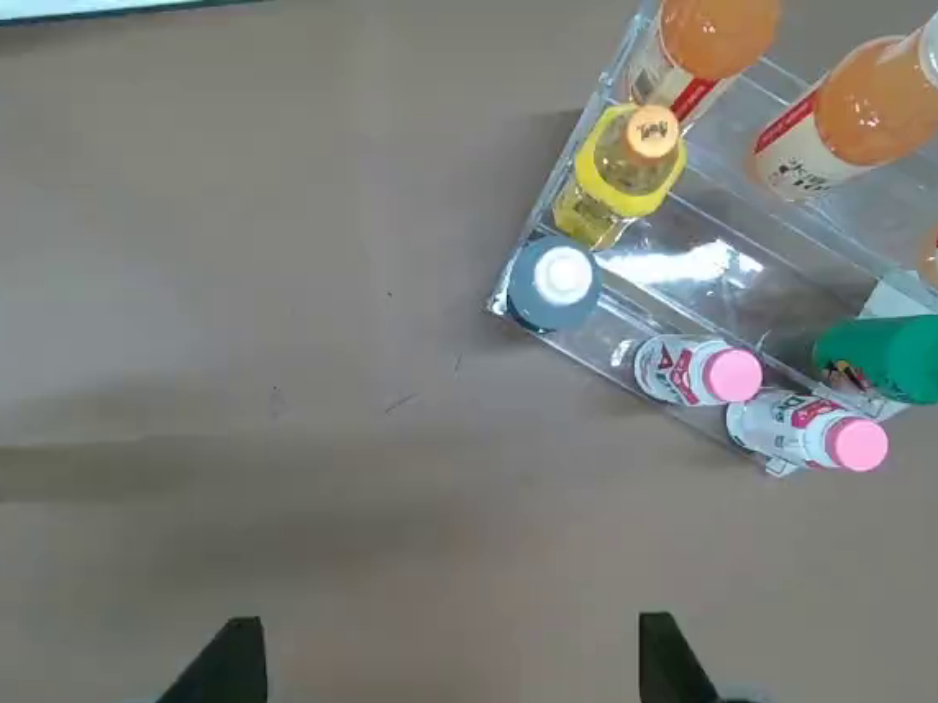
[request] I need the width of the small orange-brown cap at x=651, y=131.
A. 4.8 cm B. 3.0 cm
[reply] B.
